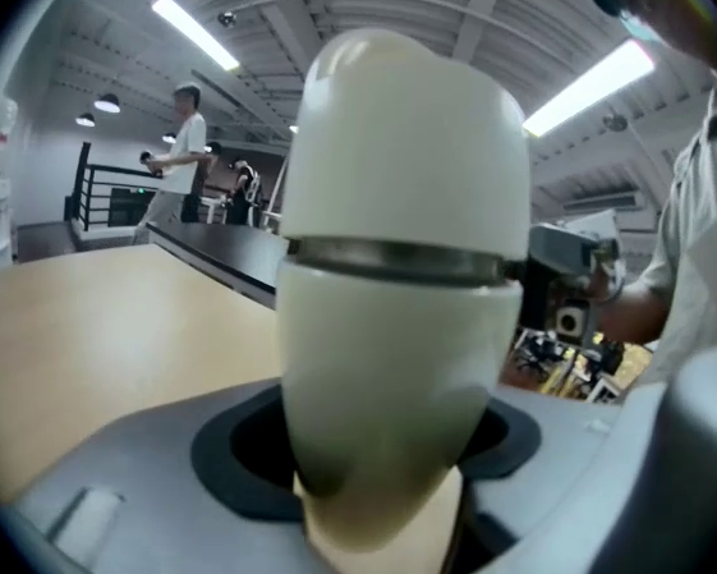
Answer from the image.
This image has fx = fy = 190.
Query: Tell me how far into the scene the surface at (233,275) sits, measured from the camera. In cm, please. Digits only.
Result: 55.4
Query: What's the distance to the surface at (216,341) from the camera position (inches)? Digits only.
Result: 10.8
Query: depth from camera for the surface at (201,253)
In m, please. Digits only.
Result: 0.563
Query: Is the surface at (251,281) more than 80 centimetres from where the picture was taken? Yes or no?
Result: no
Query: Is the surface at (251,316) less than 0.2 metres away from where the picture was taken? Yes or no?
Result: no
